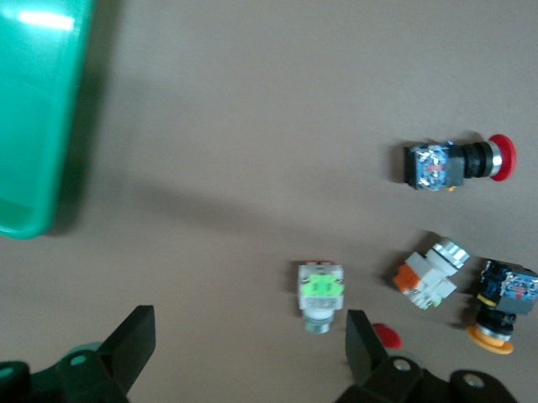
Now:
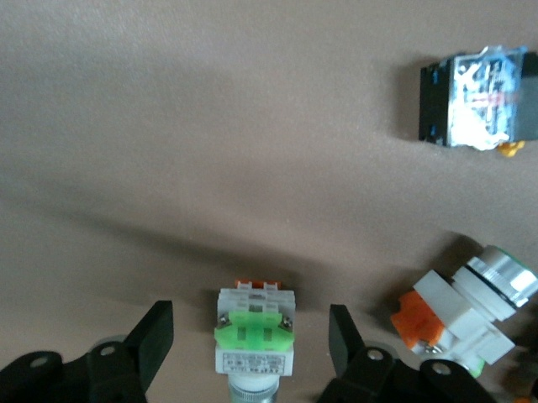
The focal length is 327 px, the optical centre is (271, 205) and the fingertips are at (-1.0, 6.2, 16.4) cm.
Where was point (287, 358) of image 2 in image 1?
[339, 299]
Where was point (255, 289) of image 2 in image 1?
[318, 265]
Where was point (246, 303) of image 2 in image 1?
[315, 271]
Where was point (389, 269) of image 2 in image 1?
[391, 251]
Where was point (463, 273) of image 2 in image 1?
[431, 252]
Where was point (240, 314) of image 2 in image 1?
[314, 276]
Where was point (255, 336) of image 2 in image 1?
[322, 288]
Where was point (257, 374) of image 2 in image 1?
[322, 309]
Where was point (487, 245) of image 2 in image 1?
[443, 236]
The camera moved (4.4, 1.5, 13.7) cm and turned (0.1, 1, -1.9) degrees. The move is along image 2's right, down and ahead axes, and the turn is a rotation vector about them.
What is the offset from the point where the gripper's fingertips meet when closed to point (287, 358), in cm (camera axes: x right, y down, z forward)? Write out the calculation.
Match in image 1: (339, 299)
Lens distortion: small
With the camera's turn undone = (339, 299) rotated by (-0.1, -1, 1.9) degrees = (330, 301)
Disparity in y = 301 - 358 = -57 px
Pixels from centre = 301 - 205 = 96 px
Depth = (focal length · move down - pixels from centre · move ahead) / disparity = (327 · 1.5 - 96 · 13.7) / (-57) = (490.5 - 1315.2) / (-57) = -824.7 / (-57) = 14.5 cm
Right of the camera = (x - centre x) · depth / focal length = (287 - 271) · 14.5 / 327 = 0.7 cm
Down from the camera = (y - centre y) · depth / focal length = (358 - 205) · 14.5 / 327 = 6.8 cm
Offset = (right, down, depth) - fingertips = (0.7, 6.8, 14.5) - (-1.0, 6.2, 16.4) = (1.7, 0.6, -1.9) cm
Between the fingers? yes
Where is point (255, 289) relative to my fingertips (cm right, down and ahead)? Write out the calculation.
Match in image 1: (318, 265)
Lens distortion: small
With the camera's turn undone = (318, 265) rotated by (-0.1, -1, 1.9) degrees = (310, 267)
Disparity in x = 310 - 255 = 55 px
Pixels from centre = 310 - 271 = 39 px
Depth = (focal length · move right - pixels from centre · move ahead) / disparity = (327 · 4.4 - 39 · 13.7) / 55 = (1438.8 - 534.3) / 55 = 904.5 / 55 = 16.4 cm
Right of the camera = (x - centre x) · depth / focal length = (255 - 271) · 16.4 / 327 = -0.8 cm
Down from the camera = (y - centre y) · depth / focal length = (289 - 205) · 16.4 / 327 = 4.2 cm
Offset = (right, down, depth) - fingertips = (-0.8, 4.2, 16.4) - (-1.0, 6.2, 16.4) = (0.2, -2.0, 0.0) cm
Between the fingers? no
